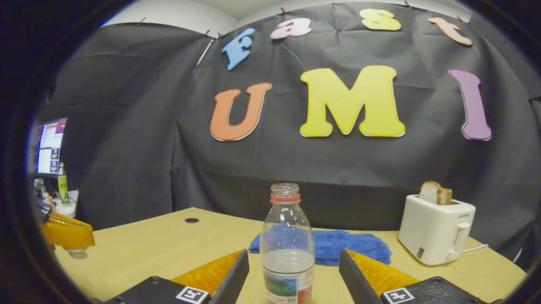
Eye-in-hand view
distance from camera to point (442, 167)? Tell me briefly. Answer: 36.7 centimeters from the camera.
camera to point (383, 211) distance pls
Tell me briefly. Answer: I'd estimate 47.5 centimeters.
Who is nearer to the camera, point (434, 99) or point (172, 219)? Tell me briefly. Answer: Pretty sure it's point (434, 99).
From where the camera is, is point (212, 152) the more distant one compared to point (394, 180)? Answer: yes
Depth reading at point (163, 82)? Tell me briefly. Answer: Depth: 104.9 centimeters.
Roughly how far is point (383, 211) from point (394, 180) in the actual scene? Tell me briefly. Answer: 12.7 centimeters
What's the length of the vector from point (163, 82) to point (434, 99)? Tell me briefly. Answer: About 152.0 centimeters.
